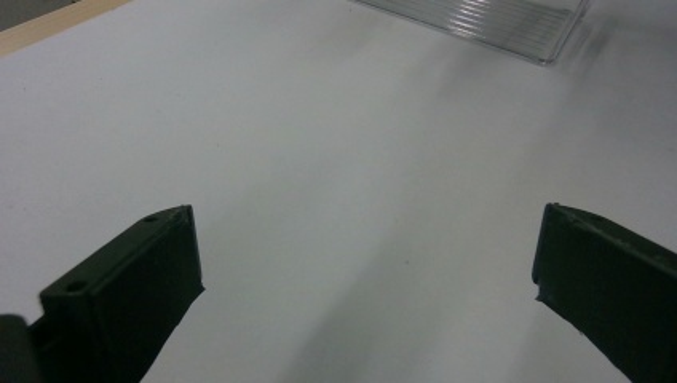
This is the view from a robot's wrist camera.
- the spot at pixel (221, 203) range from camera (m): 0.199
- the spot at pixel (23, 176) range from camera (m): 0.210
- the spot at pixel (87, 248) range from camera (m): 0.181
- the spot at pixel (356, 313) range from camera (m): 0.163
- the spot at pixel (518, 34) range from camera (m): 0.300
